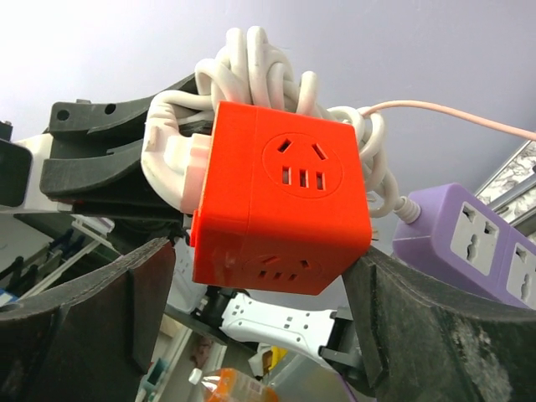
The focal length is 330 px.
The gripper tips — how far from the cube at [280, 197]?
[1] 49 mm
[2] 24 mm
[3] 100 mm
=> [1] 49 mm
